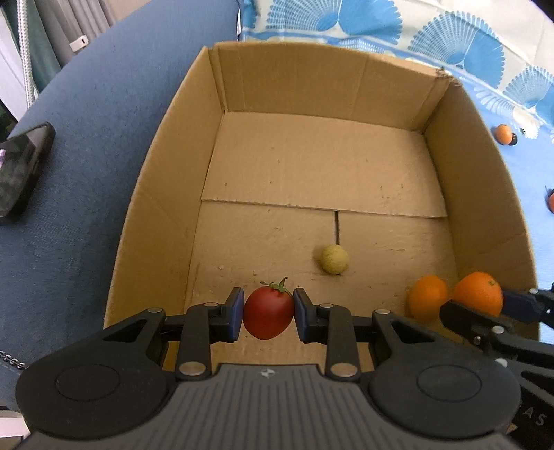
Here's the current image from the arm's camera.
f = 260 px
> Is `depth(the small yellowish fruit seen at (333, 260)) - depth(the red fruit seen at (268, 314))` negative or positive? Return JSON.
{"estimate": "positive"}
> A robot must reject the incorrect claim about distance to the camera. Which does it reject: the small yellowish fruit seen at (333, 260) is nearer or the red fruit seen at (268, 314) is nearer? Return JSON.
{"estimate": "the small yellowish fruit is nearer"}
